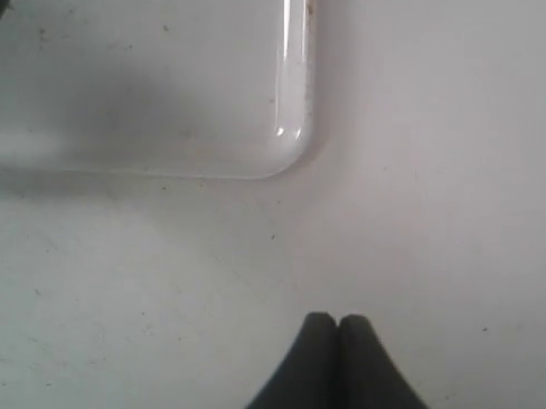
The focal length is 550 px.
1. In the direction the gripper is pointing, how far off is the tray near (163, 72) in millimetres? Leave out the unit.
182
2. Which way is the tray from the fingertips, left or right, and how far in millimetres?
left: 83
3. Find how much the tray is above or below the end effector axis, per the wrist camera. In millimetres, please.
up: 42
